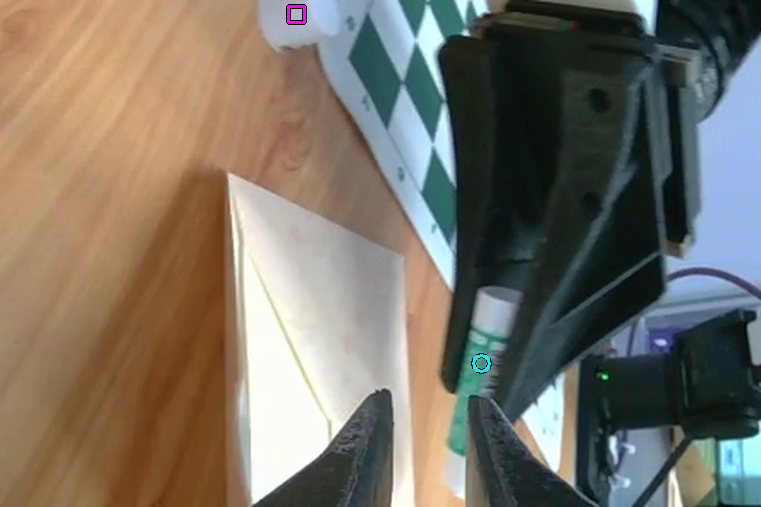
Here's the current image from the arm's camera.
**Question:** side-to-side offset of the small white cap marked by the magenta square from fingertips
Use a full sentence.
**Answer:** Centering the tool tip on the small white cap marked by the magenta square calls for a sideways translation of 0.044 m left.

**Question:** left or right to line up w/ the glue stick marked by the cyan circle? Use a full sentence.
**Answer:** Compared with the jaws, the glue stick marked by the cyan circle is off to the right.

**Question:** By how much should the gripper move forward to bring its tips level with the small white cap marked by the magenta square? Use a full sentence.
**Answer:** Measured along the approach axis, the fingertips are short of the small white cap marked by the magenta square by 0.147 m.

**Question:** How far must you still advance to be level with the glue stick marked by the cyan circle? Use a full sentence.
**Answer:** The fingertips would come level with the glue stick marked by the cyan circle after a forward move of 0.069 m.

